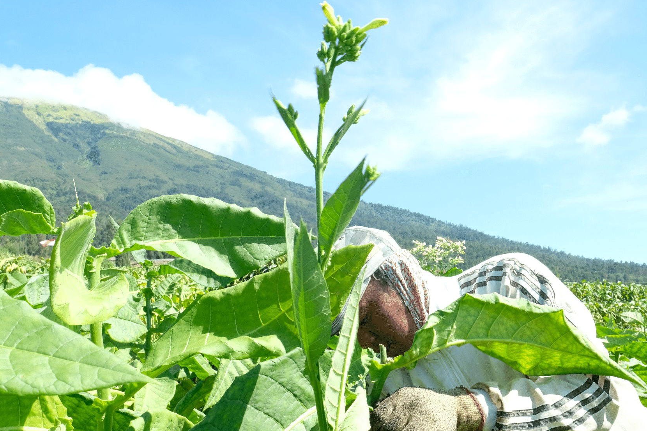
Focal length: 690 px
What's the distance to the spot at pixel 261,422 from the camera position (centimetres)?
about 56.3 centimetres

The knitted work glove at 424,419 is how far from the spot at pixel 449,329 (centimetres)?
about 34.8 centimetres

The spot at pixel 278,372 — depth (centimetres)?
about 57.5 centimetres

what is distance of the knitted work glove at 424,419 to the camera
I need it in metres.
about 0.960 metres

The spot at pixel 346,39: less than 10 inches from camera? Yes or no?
no

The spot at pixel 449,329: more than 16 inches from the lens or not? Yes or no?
yes

